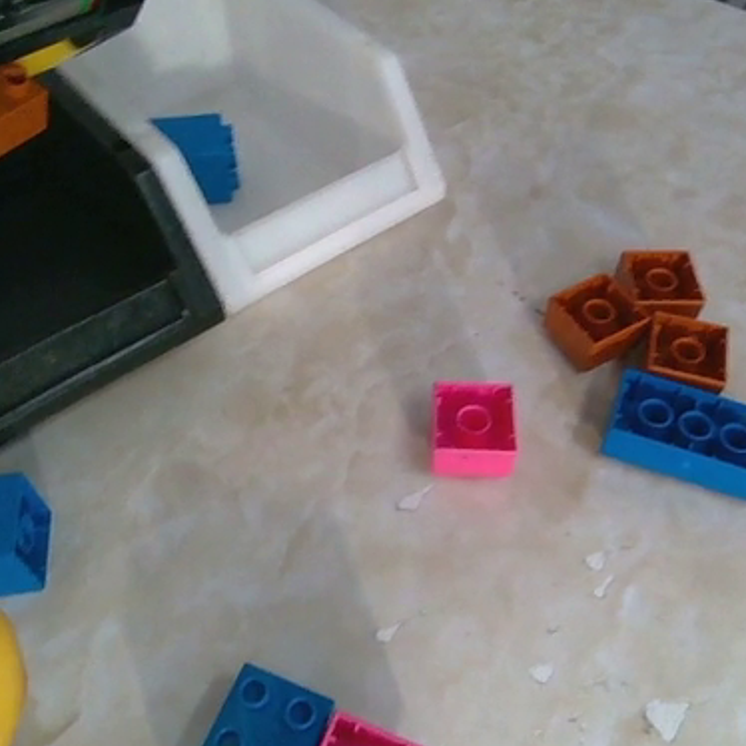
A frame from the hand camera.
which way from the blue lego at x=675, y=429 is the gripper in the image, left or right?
Left
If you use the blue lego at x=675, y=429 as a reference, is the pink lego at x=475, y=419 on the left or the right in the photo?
Left
